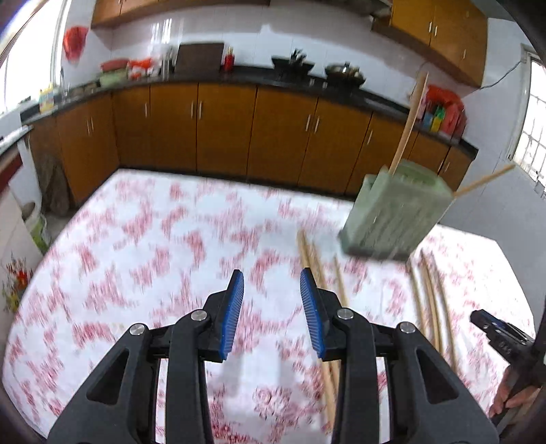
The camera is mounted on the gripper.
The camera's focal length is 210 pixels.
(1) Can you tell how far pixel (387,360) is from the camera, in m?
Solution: 0.061 m or so.
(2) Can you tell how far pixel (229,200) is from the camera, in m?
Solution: 0.341 m or so.
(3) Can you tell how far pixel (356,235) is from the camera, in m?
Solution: 0.275 m or so.
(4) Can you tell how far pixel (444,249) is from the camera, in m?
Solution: 0.352 m or so.
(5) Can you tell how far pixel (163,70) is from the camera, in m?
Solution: 1.292 m or so.
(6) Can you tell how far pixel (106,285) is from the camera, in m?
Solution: 0.187 m or so.
